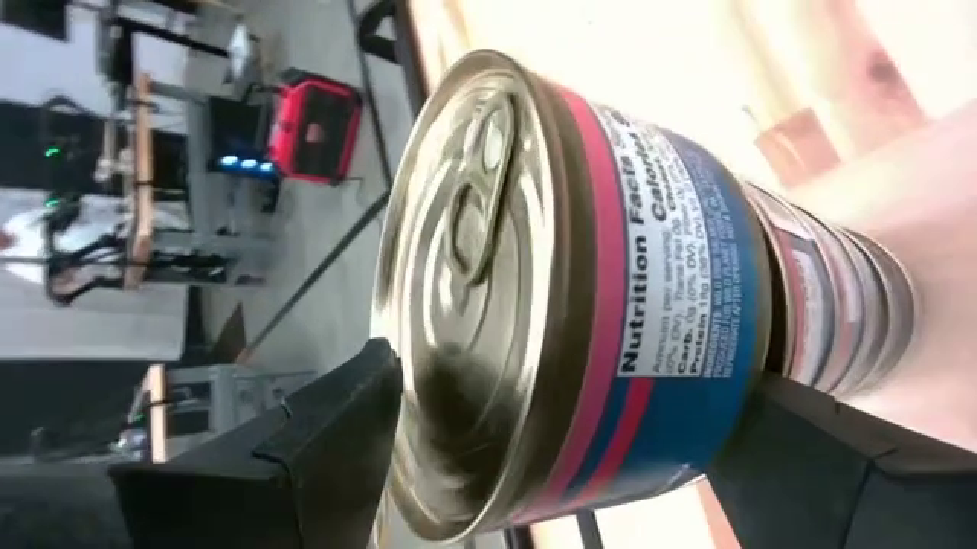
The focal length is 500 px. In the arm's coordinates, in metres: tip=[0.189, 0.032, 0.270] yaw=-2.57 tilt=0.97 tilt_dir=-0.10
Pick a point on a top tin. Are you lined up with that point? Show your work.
Top tin: pixel (612, 261)
Spot straight below the gripper: (538, 364)
Error right in the picture ~ 0.037 m
Error up in the picture ~ 0.014 m
Picture right, in the arm's axes = (cos(yaw), sin(yaw)) = (cos(-2.57), sin(-2.57)) = (-0.841, -0.541)
Picture up, in the arm's axes = (-sin(yaw), cos(yaw)) = (0.541, -0.841)
Move = error right * picture right + error up * picture up = 0.037 * (-0.841, -0.541) + 0.014 * (0.541, -0.841) = (-0.024, -0.032) m
Goal = tip + move = (0.189, 0.032) + (-0.024, -0.032) = (0.165, 0.000) m
Distance to move = sqrt((-0.024)**2 + (-0.032)**2) = 0.040 m
Lined up (within 0.02 m)? 0.040 >= 0.02, so no
